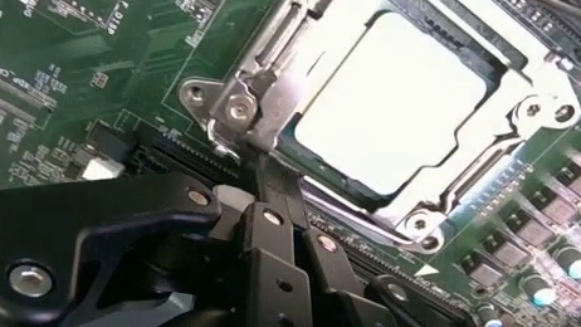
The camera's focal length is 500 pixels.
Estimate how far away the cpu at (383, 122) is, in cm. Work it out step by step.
Physical size: about 4.4 cm
Opposite edges: (343, 174), (444, 45)
Size in the image = sqrt((444 - 343)^2 + (174 - 45)^2) = 164 px
Distance = focal length * physical size / size in the image = 500 * 4.4 / 164 = 13.4 cm
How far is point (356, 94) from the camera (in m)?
0.139
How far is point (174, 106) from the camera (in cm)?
15.0
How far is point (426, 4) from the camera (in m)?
0.130
